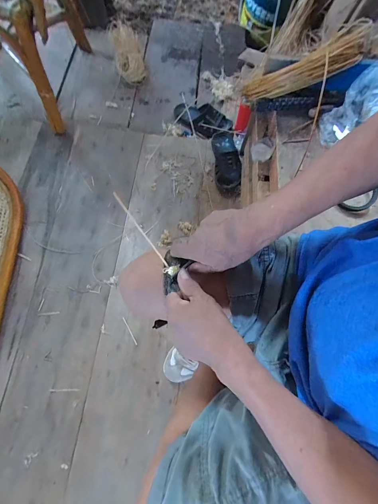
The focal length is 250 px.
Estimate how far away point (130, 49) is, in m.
1.029
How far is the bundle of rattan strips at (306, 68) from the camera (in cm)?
59.2
